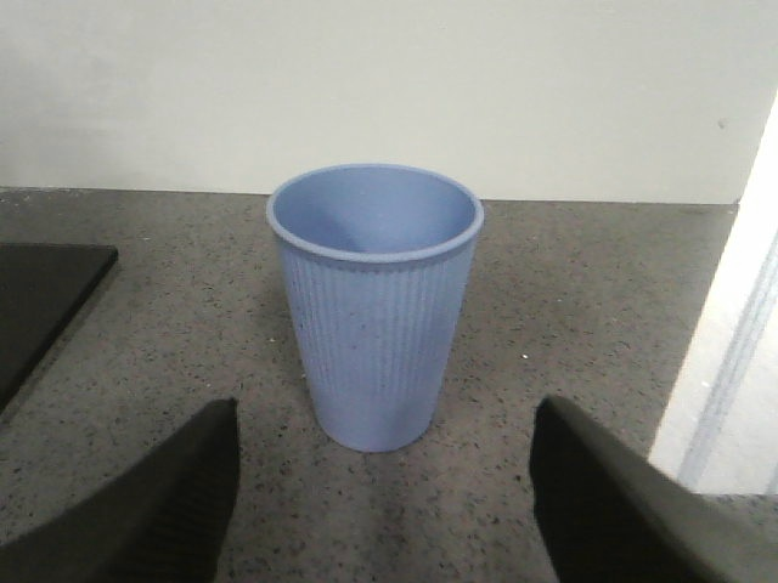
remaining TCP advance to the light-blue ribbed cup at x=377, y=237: 14.5 centimeters
